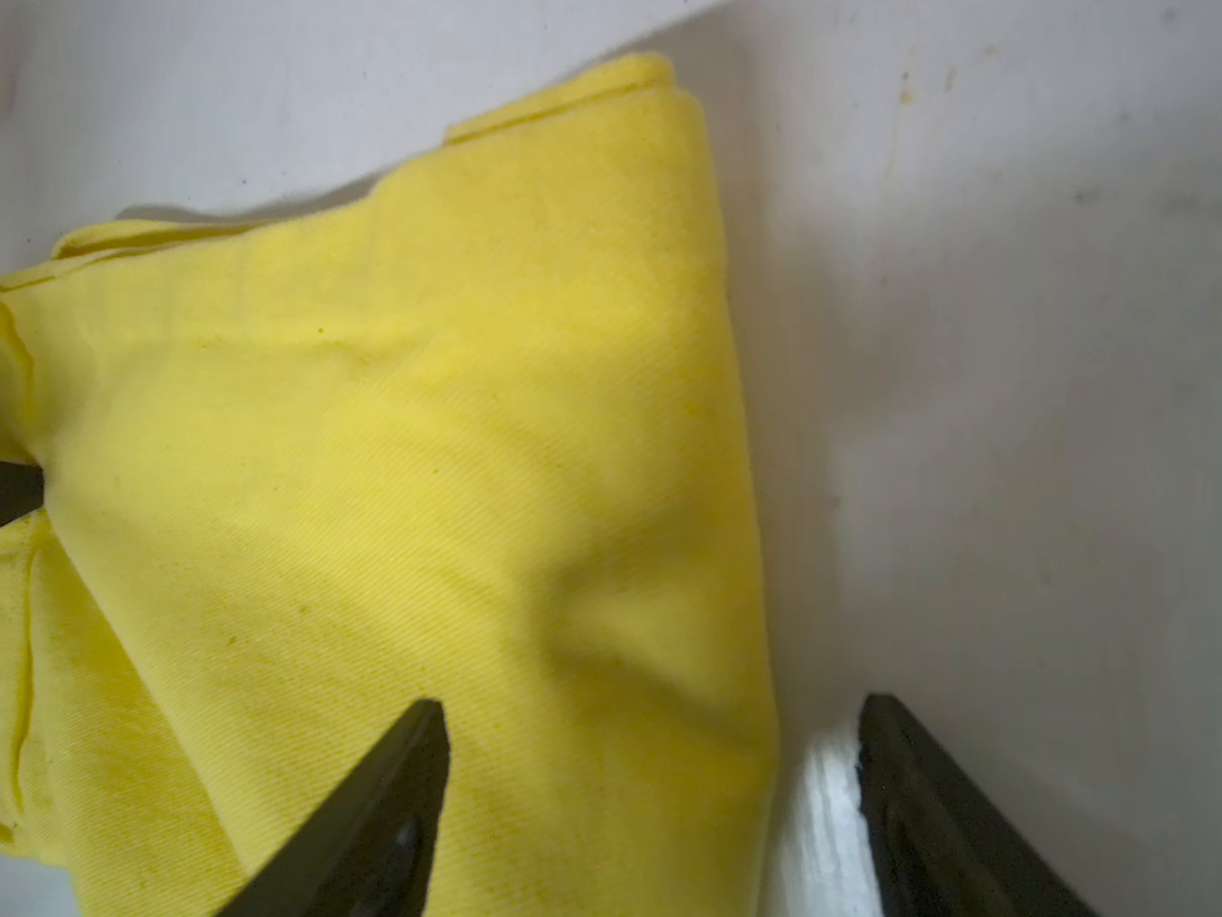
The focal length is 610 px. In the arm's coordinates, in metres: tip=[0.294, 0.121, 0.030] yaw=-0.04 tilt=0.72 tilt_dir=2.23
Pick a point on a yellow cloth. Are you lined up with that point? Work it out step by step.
Yellow cloth: at (381, 426)
Going straight down, the gripper lands at: (684, 698)
Offset right in the image ≈ -0.068 m
Offset up in the image ≈ 0.044 m
Image right, in the arm's axes = (cos(yaw), sin(yaw)) = (cos(-0.04), sin(-0.04)) = (0.999, -0.040)
Image up, in the arm's axes = (-sin(yaw), cos(yaw)) = (0.040, 0.999)
Move = offset right * image right + offset up * image up = -0.068 * (0.999, -0.040) + 0.044 * (0.040, 0.999) = (-0.066, 0.047) m
New position = tip + move = (0.294, 0.121) + (-0.066, 0.047) = (0.228, 0.168) m
Distance to move = sqrt((-0.066)^2 + 0.047^2) = 0.081 m
Lined up (within 0.02 m)? 0.081 >= 0.02, so no
